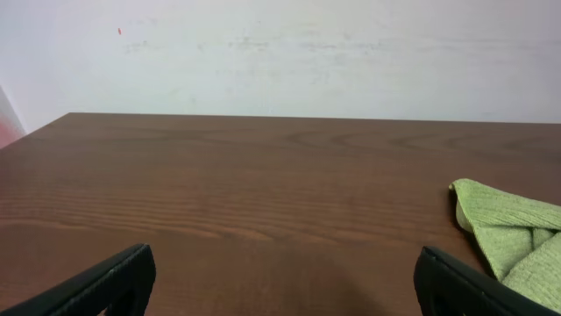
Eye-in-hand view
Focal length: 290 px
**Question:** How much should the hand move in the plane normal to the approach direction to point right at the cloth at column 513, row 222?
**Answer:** The gripper should go 10.7 inches right and 5.6 inches down.

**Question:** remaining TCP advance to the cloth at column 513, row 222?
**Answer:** About 7.7 inches along the axis.

